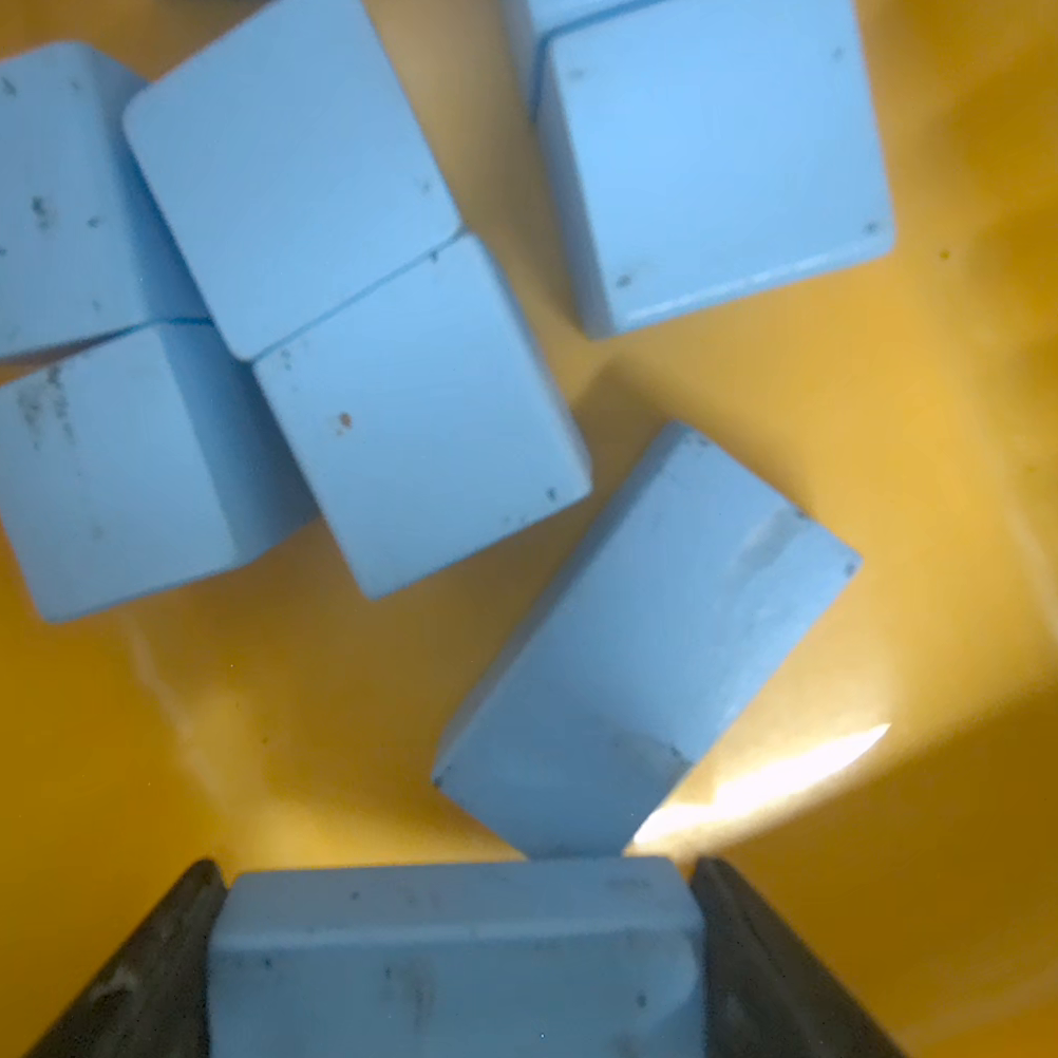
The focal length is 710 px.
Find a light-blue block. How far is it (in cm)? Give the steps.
Position in the image: (446, 981)
Edge pixels: (208, 980), (702, 980)
Apparent size = 702 − 208 = 494 px
Actual size ≈ 5.6 cm
Depth = focal length × actual size / apparent size = 710 × 5.6 / 494 = 8.0 cm
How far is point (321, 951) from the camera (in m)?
0.081
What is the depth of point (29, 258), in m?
0.085
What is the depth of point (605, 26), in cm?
7.4
